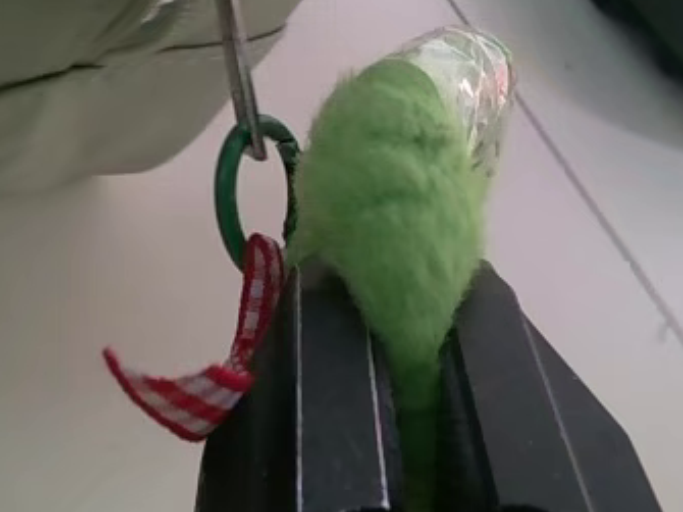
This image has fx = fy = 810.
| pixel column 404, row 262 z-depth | 7 centimeters. |
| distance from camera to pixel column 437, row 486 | 7 centimeters. |
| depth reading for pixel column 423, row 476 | 7 centimeters. |
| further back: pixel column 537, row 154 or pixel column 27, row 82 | Pixel column 537, row 154. |
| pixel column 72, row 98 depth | 13 centimeters. |
